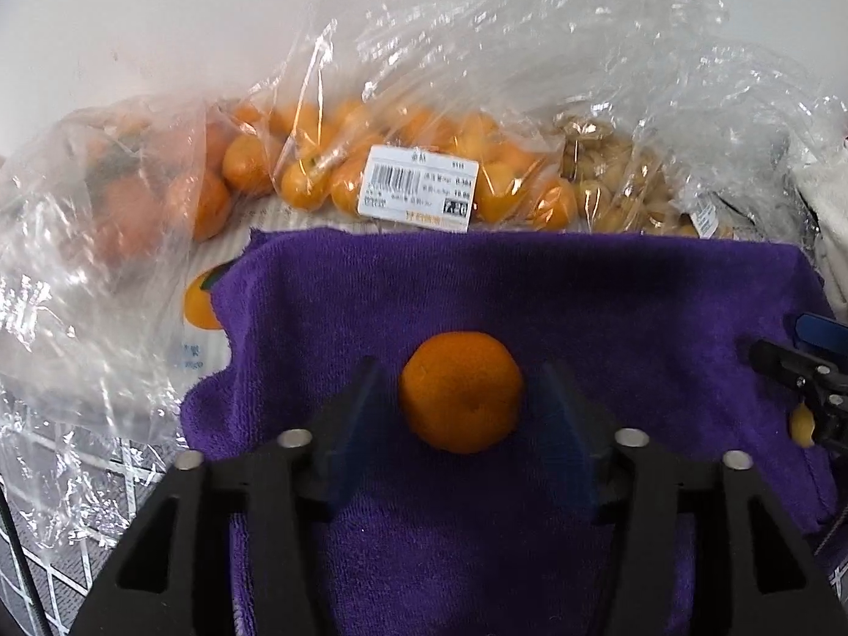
Input: Which has the lower depth value, the mandarin near (461, 399) or the purple towel near (530, 286)?
Output: The mandarin.
Input: Estimate the mandarin near (461, 399)'s real width, not how big it looks in the image. I need it in inches.
Output: 1.5 inches.
Input: How far is it from the mandarin near (461, 399) over to the purple towel near (530, 286) (inches)?
Output: 2.7 inches.
